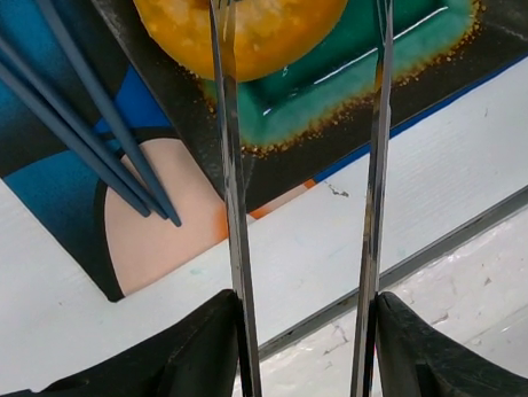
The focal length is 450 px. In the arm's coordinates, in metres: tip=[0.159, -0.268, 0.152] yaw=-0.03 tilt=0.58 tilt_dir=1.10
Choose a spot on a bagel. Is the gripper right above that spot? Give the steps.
Bagel: at (289, 15)
Going straight down, the gripper lands at: (260, 199)
Offset right in the image ≈ 0.009 m
Offset up in the image ≈ 0.089 m
Image right, in the arm's axes = (cos(yaw), sin(yaw)) = (cos(-0.03), sin(-0.03)) = (1.000, -0.030)
Image up, in the arm's axes = (-sin(yaw), cos(yaw)) = (0.030, 1.000)
Move = offset right × image right + offset up × image up = 0.009 × (1.000, -0.030) + 0.089 × (0.030, 1.000) = (0.012, 0.089) m
Goal = tip + move = (0.159, -0.268) + (0.012, 0.089) = (0.171, -0.179) m
Distance to move = √(0.012² + 0.089²) = 0.090 m
Lined up (within 0.02 m)? 0.090 ≥ 0.02, so no
